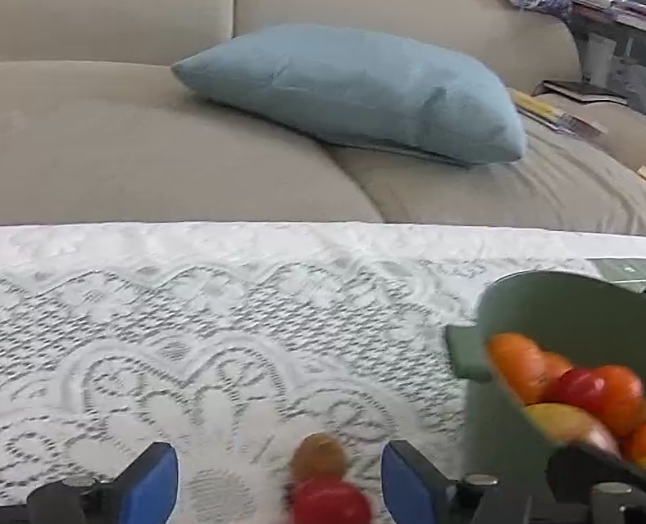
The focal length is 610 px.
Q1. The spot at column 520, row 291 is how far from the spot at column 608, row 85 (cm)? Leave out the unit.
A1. 158.3

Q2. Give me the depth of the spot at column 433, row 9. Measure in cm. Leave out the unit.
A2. 133.2

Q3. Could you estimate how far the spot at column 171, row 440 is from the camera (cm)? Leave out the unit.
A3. 28.1

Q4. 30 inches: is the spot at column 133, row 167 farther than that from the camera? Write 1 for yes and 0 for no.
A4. 0

